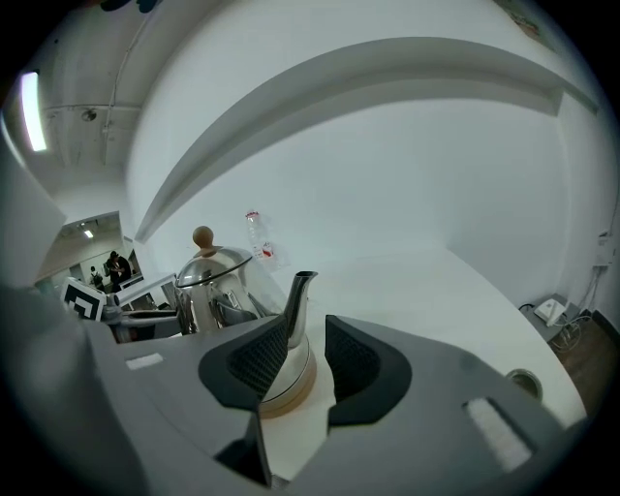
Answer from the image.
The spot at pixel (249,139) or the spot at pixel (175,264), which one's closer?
the spot at pixel (249,139)
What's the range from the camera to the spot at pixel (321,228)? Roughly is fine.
approx. 59 centimeters
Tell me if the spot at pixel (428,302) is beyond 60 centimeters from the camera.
no
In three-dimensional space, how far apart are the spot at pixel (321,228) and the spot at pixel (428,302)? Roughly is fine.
approx. 44 centimeters
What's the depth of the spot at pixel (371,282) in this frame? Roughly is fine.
approx. 40 centimeters
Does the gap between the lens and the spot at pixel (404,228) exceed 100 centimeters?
no
